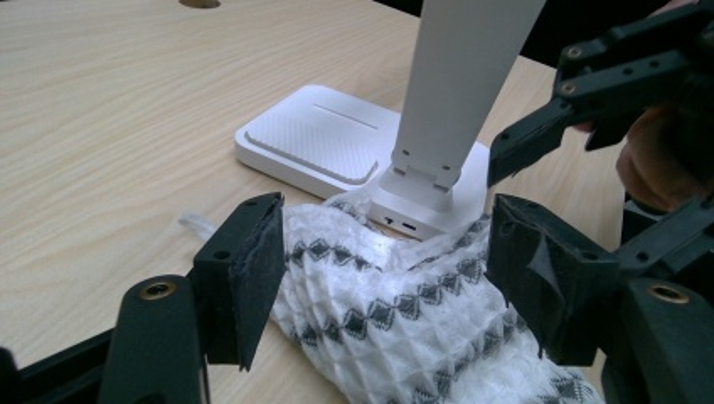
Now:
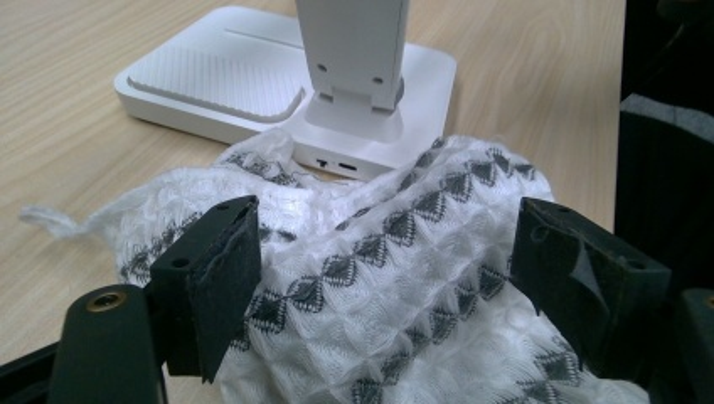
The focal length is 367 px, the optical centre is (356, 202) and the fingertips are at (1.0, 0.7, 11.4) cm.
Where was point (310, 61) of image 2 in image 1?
[398, 146]
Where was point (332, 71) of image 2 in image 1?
[413, 156]
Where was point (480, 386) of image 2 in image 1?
[511, 394]
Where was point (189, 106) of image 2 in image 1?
[289, 162]
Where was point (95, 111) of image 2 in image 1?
[211, 154]
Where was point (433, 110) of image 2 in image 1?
[476, 192]
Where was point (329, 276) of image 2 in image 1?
[400, 306]
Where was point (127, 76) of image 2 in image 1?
[244, 132]
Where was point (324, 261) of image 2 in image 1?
[396, 296]
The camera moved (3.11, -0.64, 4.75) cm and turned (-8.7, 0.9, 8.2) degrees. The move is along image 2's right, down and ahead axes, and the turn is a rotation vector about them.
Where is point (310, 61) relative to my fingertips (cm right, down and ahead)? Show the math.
Match in image 1: (398, 146)
Lens distortion: small
With the camera's turn undone = (398, 146) rotated by (8.7, -0.9, -8.2) degrees = (381, 82)
Parallax in x = 381 − 310 = 71 px
Pixels from centre = 381 − 356 = 25 px
Depth = (focal length × move right − pixels from centre × move ahead) / parallax = (367 × 3.11 − 25 × 4.75) / 71 = (1141.37 − 118.75) / 71 = 1022.62 / 71 = 14.4 cm
Right of the camera = (x − centre x) × depth / focal length = (310 − 356) × 14.4 / 367 = -1.8 cm
Down from the camera = (y − centre y) × depth / focal length = (61 − 202) × 14.4 / 367 = -5.5 cm
Offset = (right, down, depth) − fingertips = (-1.8, -5.5, 14.4) − (1.0, 0.7, 11.4) = (-2.8, -6.2, 3.0) cm
Between the fingers? no
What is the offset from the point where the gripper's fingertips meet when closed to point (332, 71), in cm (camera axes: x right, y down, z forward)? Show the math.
Match in image 1: (413, 156)
Lens distortion: small
With the camera's turn undone = (413, 156) rotated by (8.7, -0.9, -8.2) degrees = (397, 91)
Parallax in x = 397 − 332 = 65 px
Pixels from centre = 397 − 356 = 41 px
Depth = (focal length × move right − pixels from centre × move ahead) / parallax = (367 × 3.11 − 41 × 4.75) / 65 = (1141.37 − 194.75) / 65 = 946.62 / 65 = 14.6 cm
Right of the camera = (x − centre x) × depth / focal length = (332 − 356) × 14.6 / 367 = -1.0 cm
Down from the camera = (y − centre y) × depth / focal length = (71 − 202) × 14.6 / 367 = -5.2 cm
Offset = (right, down, depth) − fingertips = (-1.0, -5.2, 14.6) − (1.0, 0.7, 11.4) = (-2.0, -5.9, 3.2) cm
Between the fingers? no
